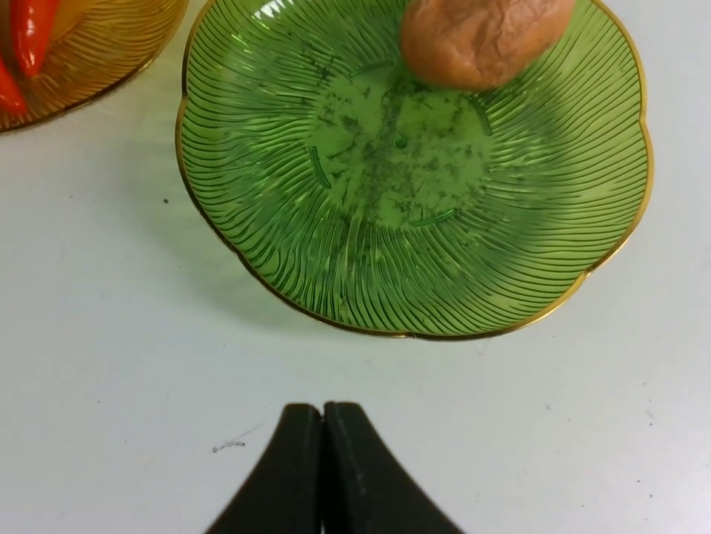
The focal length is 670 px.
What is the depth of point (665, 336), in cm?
36.5
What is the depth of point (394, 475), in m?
0.090
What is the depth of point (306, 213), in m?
0.377
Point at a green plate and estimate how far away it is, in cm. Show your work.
Location: (330, 244)
Edges: (180, 169), (653, 169)
Span in pixels = 653 − 180 = 473 px
Actual span ≈ 24.4 cm
Distance = focal length × actual span ÷ span in pixels = 670 × 24.4 ÷ 473 = 34.6 cm
